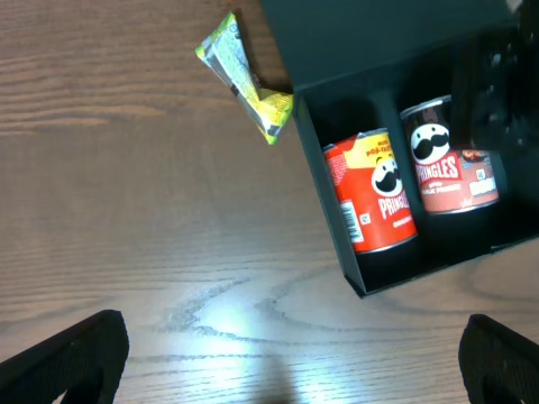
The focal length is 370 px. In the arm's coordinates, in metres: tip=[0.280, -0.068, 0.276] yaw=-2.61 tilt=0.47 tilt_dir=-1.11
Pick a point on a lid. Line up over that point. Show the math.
Lid: pixel (341, 37)
Where the gripper would land: (280, 237)
Gap right in the image ≈ 0.051 m
Gap up in the image ≈ 0.179 m
Image right, in the arm's axes = (cos(yaw), sin(yaw)) = (cos(-2.61), sin(-2.61)) = (-0.862, -0.507)
Image up, in the arm's axes = (-sin(yaw), cos(yaw)) = (0.507, -0.862)
Move = gap right × image right + gap up × image up = 0.051 × (-0.862, -0.507) + 0.179 × (0.507, -0.862) = (0.047, -0.180) m
New position = tip + move = (0.280, -0.068) + (0.047, -0.180) = (0.327, -0.248) m
Distance to move = √(0.047² + (-0.180)²) = 0.186 m
Lined up to begin with (within 0.02 m)? 0.186 ≥ 0.02, so no
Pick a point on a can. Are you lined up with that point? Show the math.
Can: pixel (362, 164)
Where the gripper would land: (280, 237)
Gap right in the image ≈ 0.068 m
Gap up in the image ≈ 0.069 m
Image right, in the arm's axes = (cos(yaw), sin(yaw)) = (cos(-2.61), sin(-2.61)) = (-0.862, -0.507)
Image up, in the arm's axes = (-sin(yaw), cos(yaw)) = (0.507, -0.862)
Move = gap right × image right + gap up × image up = 0.068 × (-0.862, -0.507) + 0.069 × (0.507, -0.862) = (-0.024, -0.094) m
New position = tip + move = (0.280, -0.068) + (-0.024, -0.094) = (0.256, -0.162) m
Distance to move = √((-0.024)² + (-0.094)²) = 0.097 m
Lined up (within 0.02 m)? 0.097 ≥ 0.02, so no
